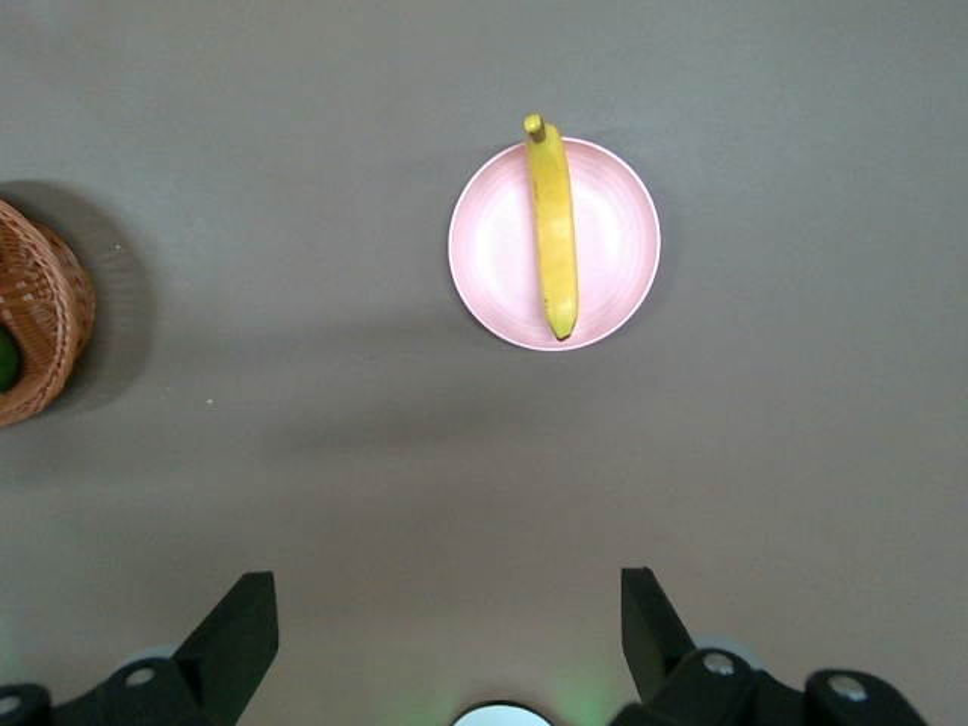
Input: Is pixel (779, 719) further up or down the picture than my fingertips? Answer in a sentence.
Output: In the picture, pixel (779, 719) appears further down.
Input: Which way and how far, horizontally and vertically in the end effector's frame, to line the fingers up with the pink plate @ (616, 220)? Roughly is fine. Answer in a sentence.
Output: To center the pink plate @ (616, 220) on the tool axis, the gripper moves 5 inches right and 6 inches up.
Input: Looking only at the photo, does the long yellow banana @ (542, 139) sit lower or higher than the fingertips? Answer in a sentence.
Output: In the photo, the long yellow banana @ (542, 139) appears higher than the fingertips.
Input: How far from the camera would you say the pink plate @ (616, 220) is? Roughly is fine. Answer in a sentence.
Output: The pink plate @ (616, 220) has a depth from the camera of 21 inches.
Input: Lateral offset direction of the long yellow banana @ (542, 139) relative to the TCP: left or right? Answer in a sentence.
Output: Measured against the claw, the long yellow banana @ (542, 139) lies right.
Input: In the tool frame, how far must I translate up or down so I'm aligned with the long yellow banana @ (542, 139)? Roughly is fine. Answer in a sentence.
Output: The TCP, moving up or down in the gripper's frame to center on the long yellow banana @ (542, 139), needs to go 8 inches up.
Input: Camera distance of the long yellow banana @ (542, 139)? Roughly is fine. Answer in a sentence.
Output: The long yellow banana @ (542, 139) has a depth from the camera of 19 inches.
